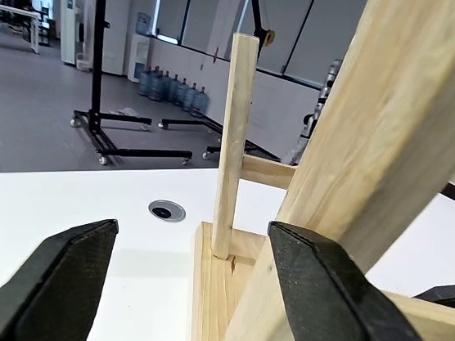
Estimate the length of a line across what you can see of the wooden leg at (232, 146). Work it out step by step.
True span ≈ 2.0 cm
Edge pixels: (221, 145), (243, 147)
Span in pixels = √((243 - 221)² + (147 - 145)²) = 22 px
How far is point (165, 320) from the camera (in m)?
0.23
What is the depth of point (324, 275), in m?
0.06
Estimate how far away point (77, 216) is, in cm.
32.0
